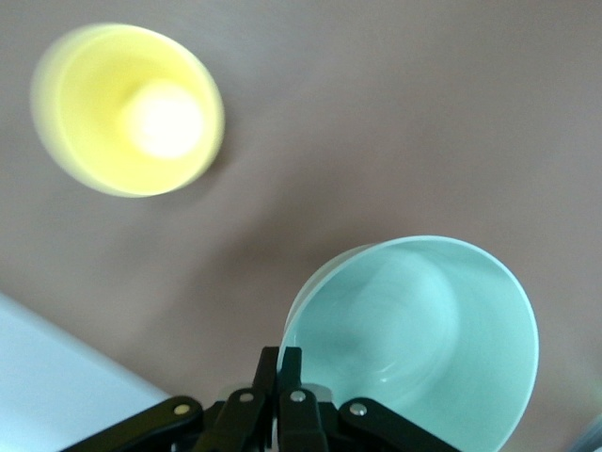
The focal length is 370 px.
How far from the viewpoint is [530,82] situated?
27.4 cm

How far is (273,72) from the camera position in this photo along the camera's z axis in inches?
9.37

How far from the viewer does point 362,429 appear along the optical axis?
0.329 ft

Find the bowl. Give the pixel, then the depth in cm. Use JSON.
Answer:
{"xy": [422, 330], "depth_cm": 20.2}

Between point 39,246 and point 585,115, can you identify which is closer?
point 39,246

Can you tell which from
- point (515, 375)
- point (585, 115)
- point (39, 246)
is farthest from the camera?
point (585, 115)

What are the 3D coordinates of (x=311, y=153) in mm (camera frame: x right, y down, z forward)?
(6, -54, 258)

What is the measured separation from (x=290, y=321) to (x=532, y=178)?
10.10 inches

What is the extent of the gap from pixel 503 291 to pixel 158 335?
0.768 feet

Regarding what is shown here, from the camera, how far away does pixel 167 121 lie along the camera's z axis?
227mm

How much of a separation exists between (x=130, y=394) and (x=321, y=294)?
179 millimetres

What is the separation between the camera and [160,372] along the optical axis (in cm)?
28.2

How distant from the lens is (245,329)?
0.288m

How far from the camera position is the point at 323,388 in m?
0.136

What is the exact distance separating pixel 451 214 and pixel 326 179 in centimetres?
10.8

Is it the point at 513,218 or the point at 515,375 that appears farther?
the point at 513,218

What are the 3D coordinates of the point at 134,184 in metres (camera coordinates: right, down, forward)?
(-0.095, -0.026, 0.205)

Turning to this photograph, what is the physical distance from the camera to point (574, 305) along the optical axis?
345mm
